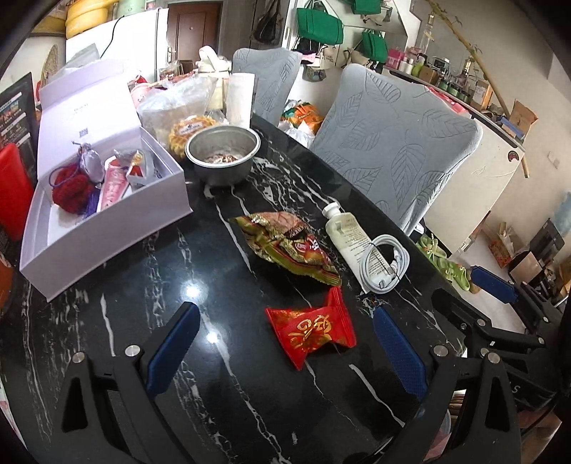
range the spot at pixel [446, 130] to the red candy packet located at [311, 327] (centimeters): 51.2
viewer distance to the red candy packet located at [311, 327] (centimeters): 14.3
the black marble table located at [143, 286] depth (from camera) (centimeters): 17.4
less depth (the spot at pixel [192, 255] vs the spot at pixel [371, 372]): spot at pixel [371, 372]
distant one of the spot at pixel [146, 95], the spot at pixel [297, 136]: spot at pixel [297, 136]
measured depth of the spot at pixel [365, 416] (centimeters): 12.5
true distance the spot at pixel [365, 416] to the black marble table located at [143, 286] (centimeters): 22.6
